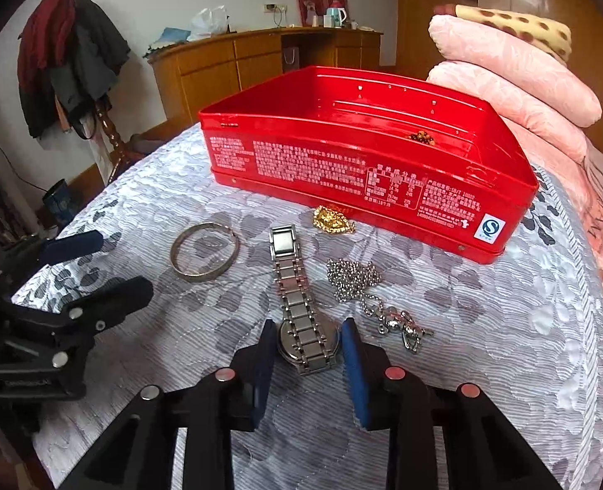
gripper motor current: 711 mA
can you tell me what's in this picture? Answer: a gripper is reaching toward a metal watch on a quilted bed cover, with a bangle, a silver chain, a small gold piece and an open red box nearby.
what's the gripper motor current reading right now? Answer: 711 mA
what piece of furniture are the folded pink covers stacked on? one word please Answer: bed
If I'm looking through this camera, how far away is point (367, 201)? Use cm. Answer: 16 centimeters
Check whether the red tin at (351, 164) lies at a greater depth than the wooden cabinet at (234, 64). True or false? Answer: False
